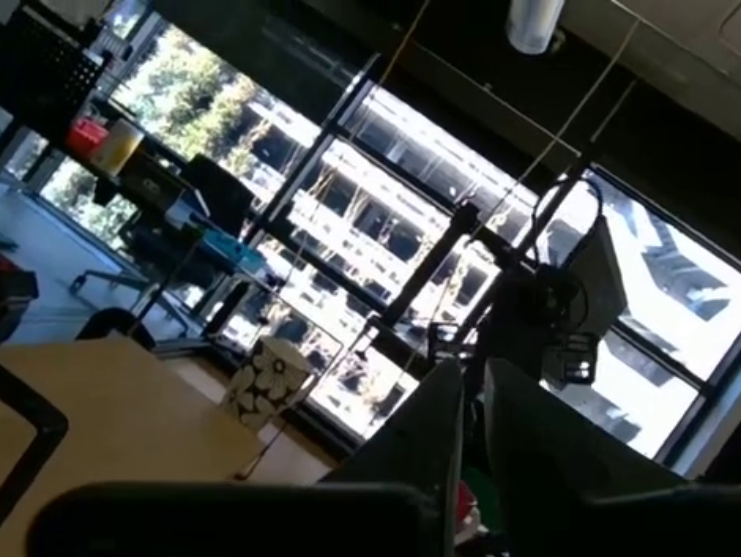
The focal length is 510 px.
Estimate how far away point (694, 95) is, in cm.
292.4
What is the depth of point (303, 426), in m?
0.769
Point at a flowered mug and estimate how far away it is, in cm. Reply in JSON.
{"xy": [271, 384], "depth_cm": 46.9}
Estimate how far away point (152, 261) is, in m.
2.946
